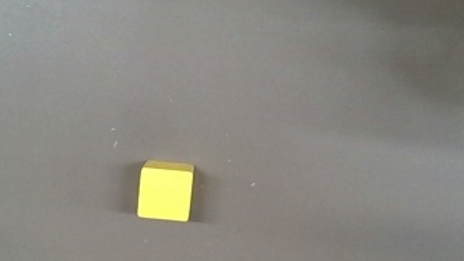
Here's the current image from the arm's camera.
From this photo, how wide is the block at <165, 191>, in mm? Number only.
53
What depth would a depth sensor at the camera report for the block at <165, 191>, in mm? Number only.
523
